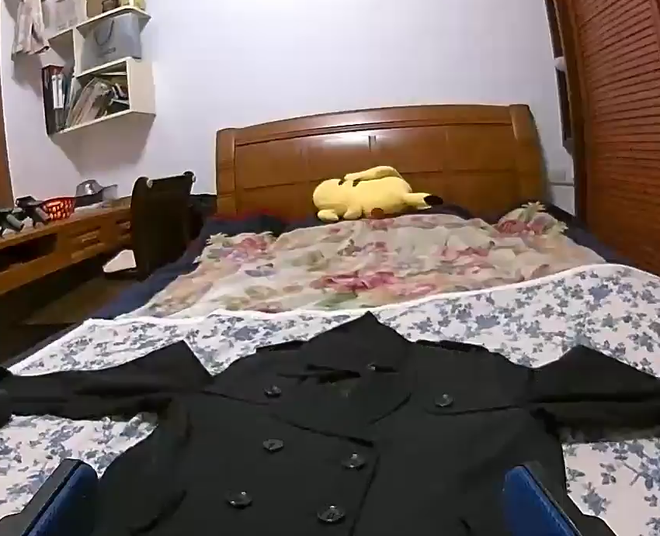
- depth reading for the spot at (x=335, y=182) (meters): 1.93
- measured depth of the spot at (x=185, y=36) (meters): 2.11
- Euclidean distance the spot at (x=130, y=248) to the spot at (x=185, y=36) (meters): 1.08
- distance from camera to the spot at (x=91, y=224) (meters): 1.85
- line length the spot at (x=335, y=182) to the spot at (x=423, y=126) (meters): 0.47
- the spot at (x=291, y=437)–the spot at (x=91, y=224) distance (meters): 1.70
